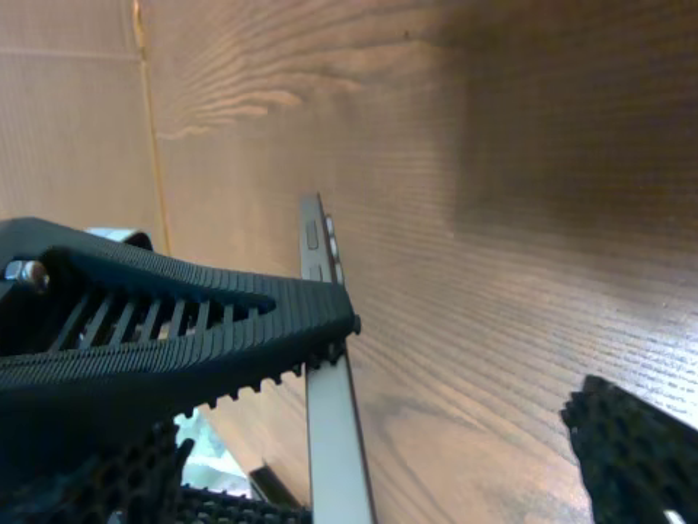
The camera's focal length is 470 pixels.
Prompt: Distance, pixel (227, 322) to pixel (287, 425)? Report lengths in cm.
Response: The real-world distance between pixel (227, 322) and pixel (287, 425) is approximately 40.8cm.

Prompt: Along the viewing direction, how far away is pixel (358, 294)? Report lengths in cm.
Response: The z-distance from the camera to pixel (358, 294) is 31.6cm.

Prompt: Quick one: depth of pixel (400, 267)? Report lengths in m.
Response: The distance between the lens and pixel (400, 267) is 0.273m.

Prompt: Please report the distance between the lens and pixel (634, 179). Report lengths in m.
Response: The estimated depth of pixel (634, 179) from the camera is 0.157m.

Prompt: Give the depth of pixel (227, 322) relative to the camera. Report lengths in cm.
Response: Seen from the camera, pixel (227, 322) lies at a depth of 8.8cm.

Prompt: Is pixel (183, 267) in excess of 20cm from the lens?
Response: No

